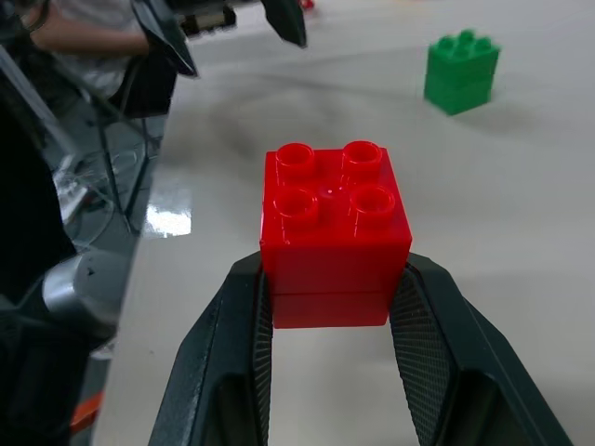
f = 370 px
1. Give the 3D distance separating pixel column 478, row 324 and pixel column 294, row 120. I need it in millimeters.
Approximately 218 mm.
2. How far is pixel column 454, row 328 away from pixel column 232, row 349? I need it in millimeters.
Close to 38 mm.
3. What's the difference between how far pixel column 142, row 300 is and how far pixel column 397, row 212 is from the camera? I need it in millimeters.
100 mm more distance.
